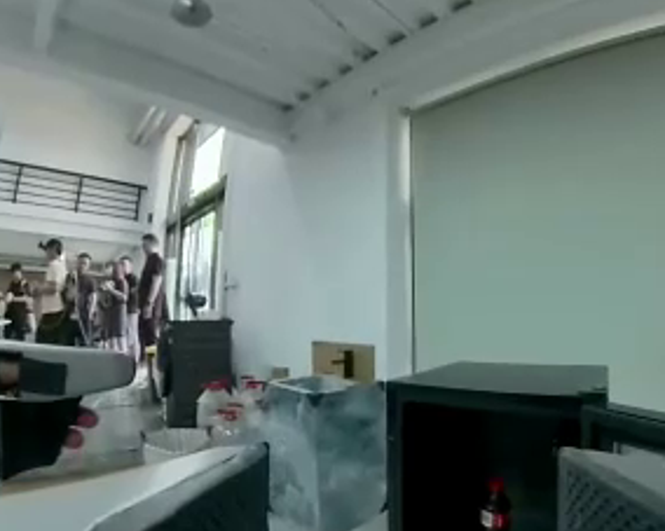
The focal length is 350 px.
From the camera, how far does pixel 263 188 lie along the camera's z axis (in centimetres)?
328.7

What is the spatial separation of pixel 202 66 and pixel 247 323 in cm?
212.7

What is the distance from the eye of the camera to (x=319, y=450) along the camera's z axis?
157.3 cm

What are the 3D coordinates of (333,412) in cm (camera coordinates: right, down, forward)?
(-1.2, 71.7, 165.4)

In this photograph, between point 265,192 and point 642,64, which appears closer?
point 642,64

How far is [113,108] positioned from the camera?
7.27 meters

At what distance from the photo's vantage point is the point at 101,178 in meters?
7.11

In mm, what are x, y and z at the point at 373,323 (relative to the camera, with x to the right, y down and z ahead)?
(238, 350, 2081)

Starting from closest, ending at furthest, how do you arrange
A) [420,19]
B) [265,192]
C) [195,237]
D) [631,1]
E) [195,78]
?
[631,1], [420,19], [195,78], [265,192], [195,237]

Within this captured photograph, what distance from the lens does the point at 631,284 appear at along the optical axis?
3.897ft

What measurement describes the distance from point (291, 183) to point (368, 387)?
5.903 feet

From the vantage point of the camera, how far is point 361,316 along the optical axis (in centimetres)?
216.1

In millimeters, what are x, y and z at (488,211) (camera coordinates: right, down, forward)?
(839, -305, 1789)

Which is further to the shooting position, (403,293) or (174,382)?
(174,382)

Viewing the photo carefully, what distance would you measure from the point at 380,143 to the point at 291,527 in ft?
7.62

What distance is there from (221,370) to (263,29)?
241.9 centimetres

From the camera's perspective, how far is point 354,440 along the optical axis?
5.646ft

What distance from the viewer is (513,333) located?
160.3 cm

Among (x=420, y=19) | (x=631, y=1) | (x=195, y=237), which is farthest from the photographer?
(x=195, y=237)

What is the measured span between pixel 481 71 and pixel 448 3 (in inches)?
17.73

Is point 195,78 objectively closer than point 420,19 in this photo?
No

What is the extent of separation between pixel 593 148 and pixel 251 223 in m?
2.84

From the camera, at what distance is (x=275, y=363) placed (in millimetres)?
2842
